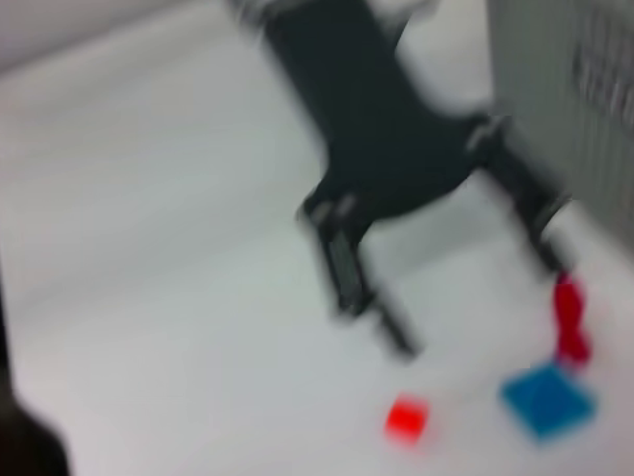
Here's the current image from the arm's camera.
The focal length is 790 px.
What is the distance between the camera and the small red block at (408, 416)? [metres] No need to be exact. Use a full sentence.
Relative to the camera, the small red block at (408, 416) sits at a depth of 0.39 m.
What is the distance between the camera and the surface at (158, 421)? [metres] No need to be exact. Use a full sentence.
Relative to the camera, the surface at (158, 421) sits at a depth of 0.43 m.
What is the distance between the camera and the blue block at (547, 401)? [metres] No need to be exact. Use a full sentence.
Relative to the camera, the blue block at (547, 401) sits at a depth of 0.38 m.
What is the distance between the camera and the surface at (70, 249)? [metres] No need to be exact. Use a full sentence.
Relative to the camera, the surface at (70, 249) sits at a depth of 0.55 m.
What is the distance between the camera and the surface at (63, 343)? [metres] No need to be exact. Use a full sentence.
Relative to the camera, the surface at (63, 343) sits at a depth of 0.49 m.
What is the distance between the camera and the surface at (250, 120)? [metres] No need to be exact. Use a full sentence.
Relative to the camera, the surface at (250, 120) sits at a depth of 0.61 m.
